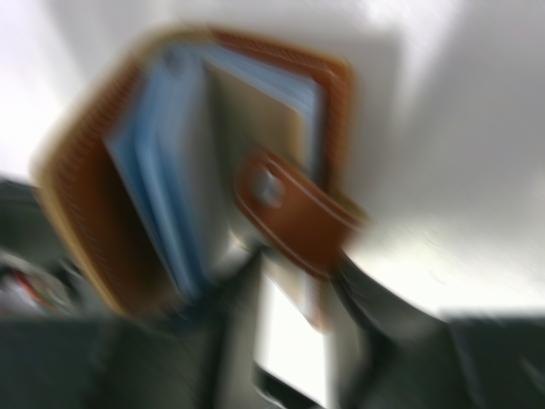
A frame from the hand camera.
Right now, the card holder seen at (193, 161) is 6.2 cm from the gripper tips.
